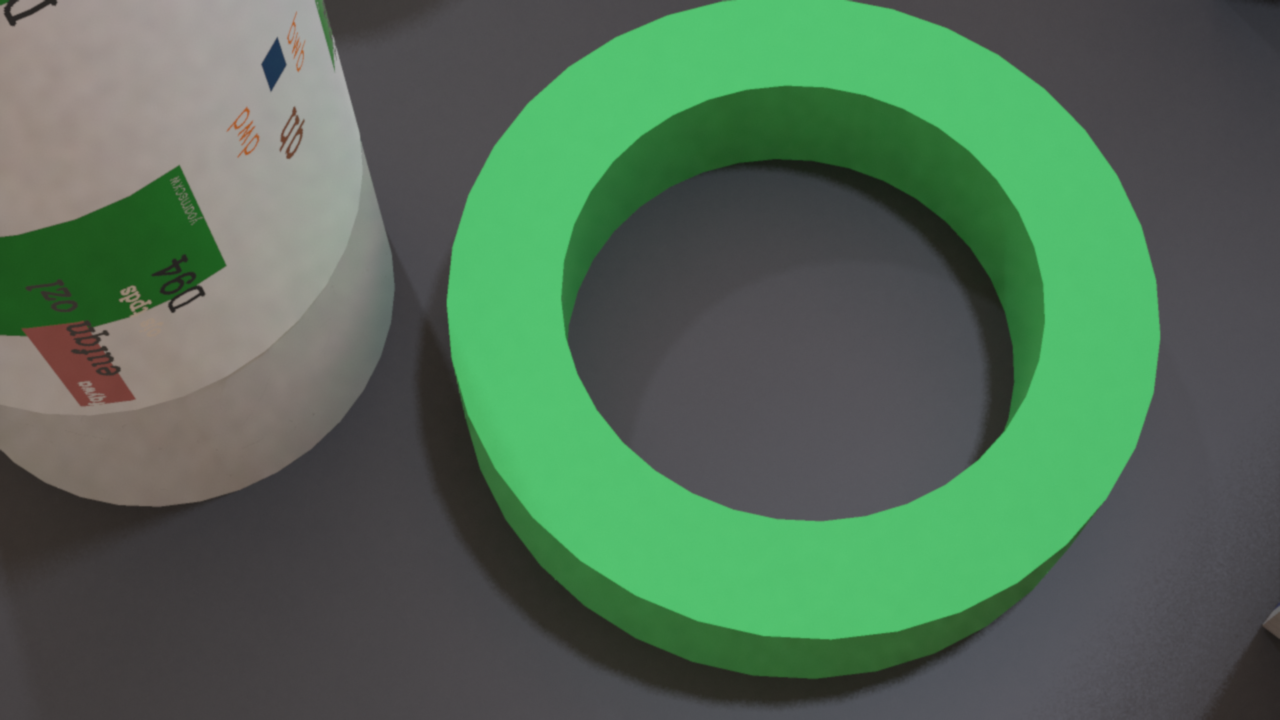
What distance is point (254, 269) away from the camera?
9.26 inches

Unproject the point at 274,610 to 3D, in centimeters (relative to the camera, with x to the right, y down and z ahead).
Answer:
(-5.8, 4.0, 27.9)

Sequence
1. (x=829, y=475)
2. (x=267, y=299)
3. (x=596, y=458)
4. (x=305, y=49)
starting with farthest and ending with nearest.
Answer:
(x=829, y=475), (x=596, y=458), (x=267, y=299), (x=305, y=49)

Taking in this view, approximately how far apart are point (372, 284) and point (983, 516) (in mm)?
102

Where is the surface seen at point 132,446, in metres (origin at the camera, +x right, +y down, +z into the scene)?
(-0.076, 0.013, 0.262)

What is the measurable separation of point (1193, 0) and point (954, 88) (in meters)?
0.066

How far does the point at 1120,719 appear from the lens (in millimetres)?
273

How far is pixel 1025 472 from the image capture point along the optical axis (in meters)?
0.264

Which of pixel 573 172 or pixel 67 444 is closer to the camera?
pixel 67 444

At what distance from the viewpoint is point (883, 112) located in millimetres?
292

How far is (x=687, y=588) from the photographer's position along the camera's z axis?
25.6 cm

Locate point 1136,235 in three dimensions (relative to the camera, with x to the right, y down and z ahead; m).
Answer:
(0.079, -0.020, 0.280)

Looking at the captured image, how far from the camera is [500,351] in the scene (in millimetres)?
271

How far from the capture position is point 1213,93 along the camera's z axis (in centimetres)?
31.9

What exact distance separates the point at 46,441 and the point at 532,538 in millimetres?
74

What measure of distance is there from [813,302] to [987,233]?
3.2cm

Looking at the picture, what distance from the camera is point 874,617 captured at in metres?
0.254

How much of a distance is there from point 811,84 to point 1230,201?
0.080 metres

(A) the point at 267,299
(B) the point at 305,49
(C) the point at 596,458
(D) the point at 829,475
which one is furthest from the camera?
(D) the point at 829,475

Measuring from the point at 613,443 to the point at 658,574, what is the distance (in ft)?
0.071

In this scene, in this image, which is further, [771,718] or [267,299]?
[771,718]

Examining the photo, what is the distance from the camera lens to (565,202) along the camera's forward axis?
11.09 inches

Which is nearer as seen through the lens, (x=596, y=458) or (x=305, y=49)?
(x=305, y=49)
